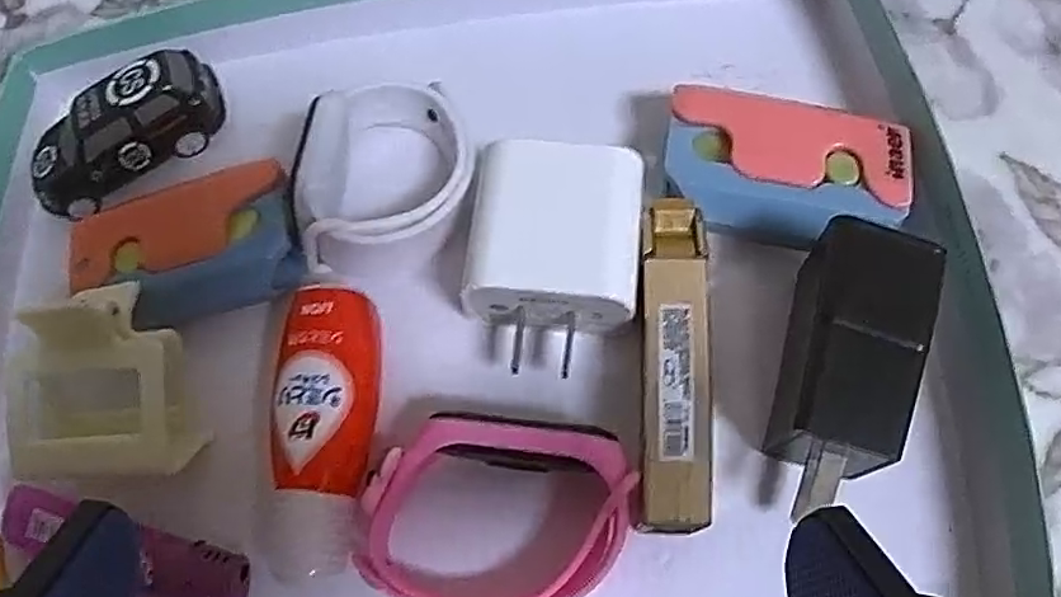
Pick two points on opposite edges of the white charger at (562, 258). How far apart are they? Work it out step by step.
Actual span ≈ 4.1 cm
Opposite edges: (468, 252), (637, 264)
Apparent span = sqrt((637 - 468)^2 + (264 - 252)^2) = 169 px
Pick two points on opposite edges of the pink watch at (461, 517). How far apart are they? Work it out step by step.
Actual span ≈ 6.3 cm
Opposite edges: (359, 507), (627, 535)
Apparent span = sqrt((627 - 359)^2 + (535 - 507)^2) = 269 px
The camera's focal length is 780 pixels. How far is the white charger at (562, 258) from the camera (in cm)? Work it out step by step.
Depth = focal length * actual span / apparent span = 780 * 4.1 / 169 = 18.9 cm
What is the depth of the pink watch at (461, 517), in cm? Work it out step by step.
Depth = focal length * actual span / apparent span = 780 * 6.3 / 269 = 18.3 cm
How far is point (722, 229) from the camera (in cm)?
20.0
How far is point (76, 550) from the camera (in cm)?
9.0
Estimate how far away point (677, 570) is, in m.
0.177
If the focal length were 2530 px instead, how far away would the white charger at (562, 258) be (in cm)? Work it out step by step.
Depth = focal length * actual span / apparent span = 2530 * 4.1 / 169 = 61.4 cm
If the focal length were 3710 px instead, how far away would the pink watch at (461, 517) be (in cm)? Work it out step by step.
Depth = focal length * actual span / apparent span = 3710 * 6.3 / 269 = 86.9 cm
